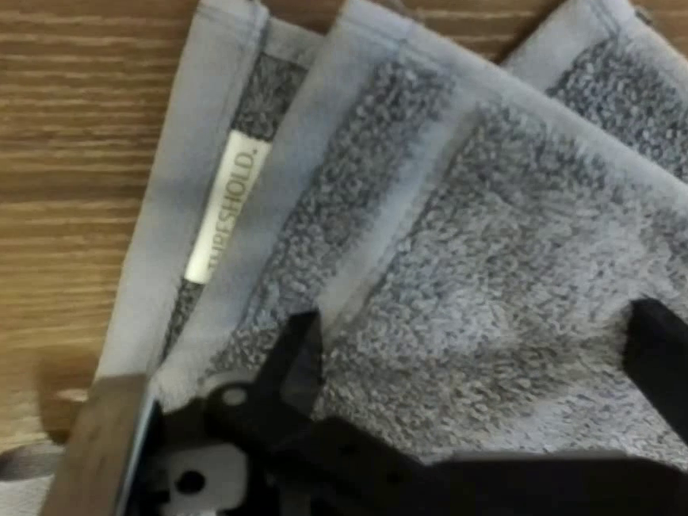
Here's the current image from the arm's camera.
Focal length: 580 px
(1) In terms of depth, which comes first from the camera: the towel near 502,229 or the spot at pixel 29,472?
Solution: The towel near 502,229.
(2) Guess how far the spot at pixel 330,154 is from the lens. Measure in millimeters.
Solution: Roughly 144 mm.
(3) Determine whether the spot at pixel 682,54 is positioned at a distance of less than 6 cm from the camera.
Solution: No.
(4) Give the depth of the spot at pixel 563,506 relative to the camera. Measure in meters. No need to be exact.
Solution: Roughly 0.08 m.
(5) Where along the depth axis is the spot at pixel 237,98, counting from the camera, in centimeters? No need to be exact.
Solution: Roughly 14 cm.
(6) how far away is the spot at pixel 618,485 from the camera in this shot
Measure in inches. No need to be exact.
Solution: Roughly 3 in.
